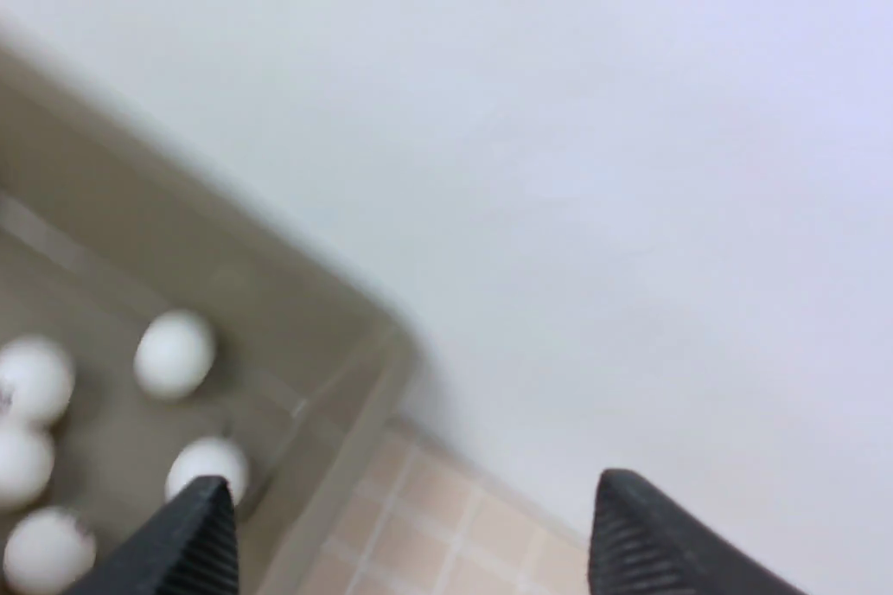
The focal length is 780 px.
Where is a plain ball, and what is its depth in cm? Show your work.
Position in the image: (175, 355)
Edges: (141, 339), (207, 371)
Apparent size = sqrt((207 - 141)^2 + (371 - 339)^2) = 73 px
True size ≈ 3.9 cm
Depth = focal length * true size / apparent size = 780 * 3.9 / 73 = 41.7 cm
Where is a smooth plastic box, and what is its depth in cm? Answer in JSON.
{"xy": [13, 223], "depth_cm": 45.9}
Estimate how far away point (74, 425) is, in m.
0.422
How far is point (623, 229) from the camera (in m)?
0.323
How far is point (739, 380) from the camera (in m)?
0.356
